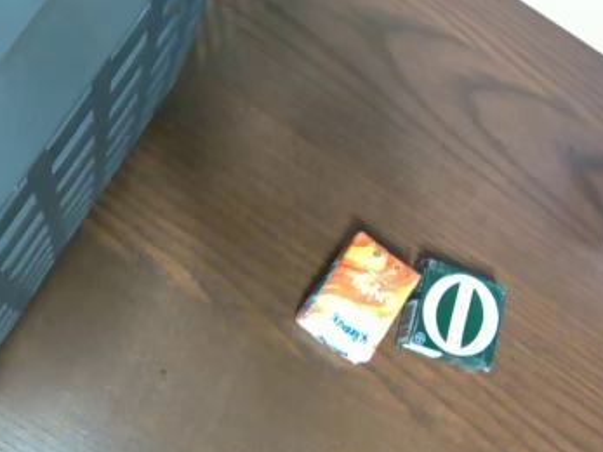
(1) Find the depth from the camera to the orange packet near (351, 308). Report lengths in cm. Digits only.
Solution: 36.9
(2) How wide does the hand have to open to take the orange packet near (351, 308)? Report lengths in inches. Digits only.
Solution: 2.1
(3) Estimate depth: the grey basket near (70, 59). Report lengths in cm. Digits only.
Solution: 18.2
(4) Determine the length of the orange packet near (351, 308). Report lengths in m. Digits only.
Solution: 0.075
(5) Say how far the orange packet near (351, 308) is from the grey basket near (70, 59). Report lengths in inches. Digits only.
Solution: 9.6
